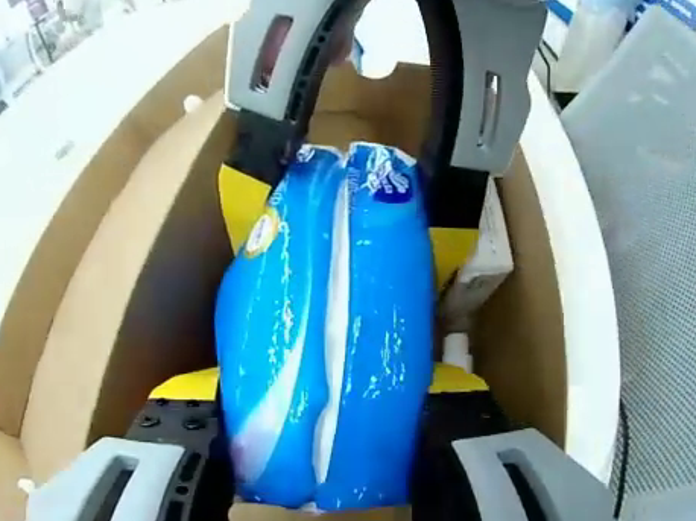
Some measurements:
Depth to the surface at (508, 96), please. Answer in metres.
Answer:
0.086 m
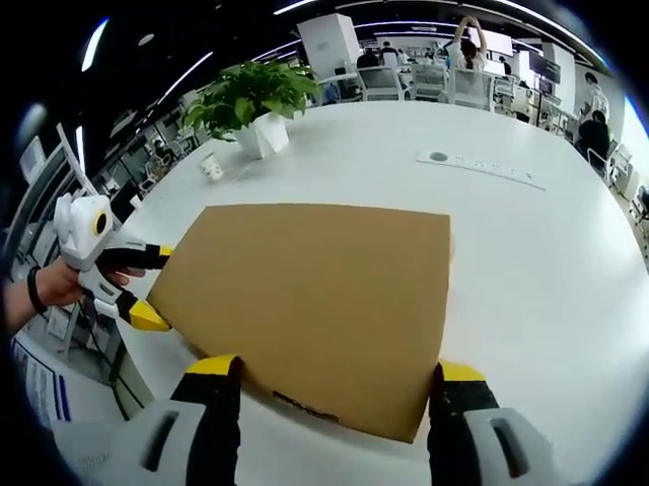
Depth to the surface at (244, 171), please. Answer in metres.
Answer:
0.524 m
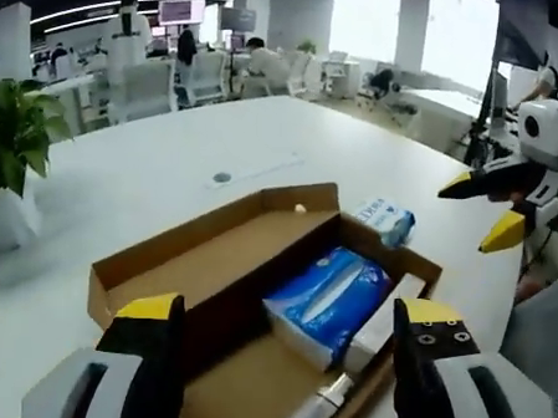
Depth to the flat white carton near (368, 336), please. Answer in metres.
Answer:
0.219 m
